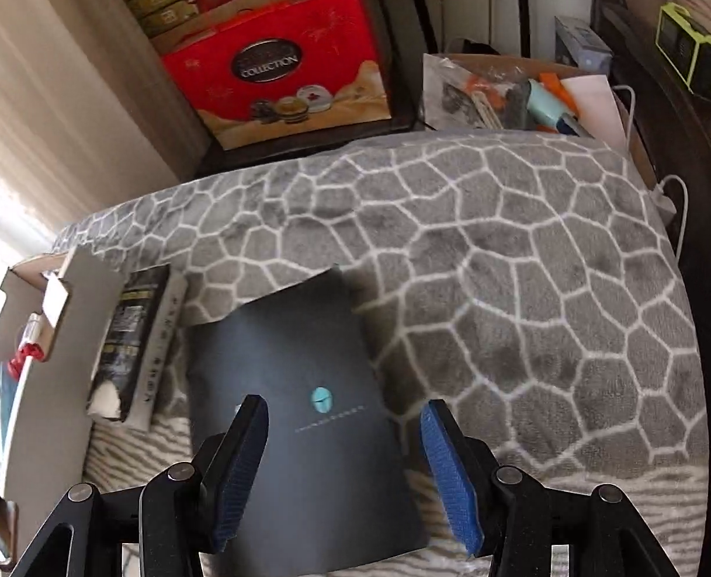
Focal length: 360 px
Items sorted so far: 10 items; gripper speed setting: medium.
Estimate the camera's range to the black booklet at (x=303, y=425). Answer in a sentence. It's about 5.8 in away.
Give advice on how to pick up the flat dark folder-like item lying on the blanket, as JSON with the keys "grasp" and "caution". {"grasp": "pinch one edge between the fingers and lift slowly", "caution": "avoid bending or creasing it and avoid snagging the blanket"}
In three-dimensional space, how far apart are the spot at (x=163, y=349) and the black booklet at (x=303, y=425)? Tell me briefly. 4.1 in
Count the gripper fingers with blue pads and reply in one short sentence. There are two gripper fingers with blue pads.
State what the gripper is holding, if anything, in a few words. Nothing, it is empty
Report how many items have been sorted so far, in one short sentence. 10 items have been sorted so far.
